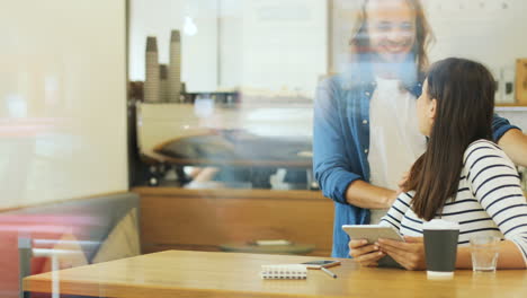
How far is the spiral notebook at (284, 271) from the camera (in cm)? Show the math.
Edges: (260, 271), (307, 271)
Actual span ≈ 11.1 cm
Span in the image = 307 - 260 = 47 px
Focal length ≈ 1140 px
Distance from the camera = focal length × actual span / span in the image = 1140 × 11.1 / 47 = 269.2 cm
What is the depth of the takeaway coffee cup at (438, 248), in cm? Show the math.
Edges: (441, 219), (441, 278)
Actual span ≈ 13.9 cm
Span in the image = 278 - 219 = 59 px
Distance from the camera = focal length × actual span / span in the image = 1140 × 13.9 / 59 = 268.6 cm
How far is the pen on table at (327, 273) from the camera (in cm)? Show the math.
Edges: (320, 267), (337, 277)
Actual span ≈ 4.6 cm
Span in the image = √((337 - 320)² + (277 - 267)²) = 20 px
Distance from the camera = focal length × actual span / span in the image = 1140 × 4.6 / 20 = 262.2 cm
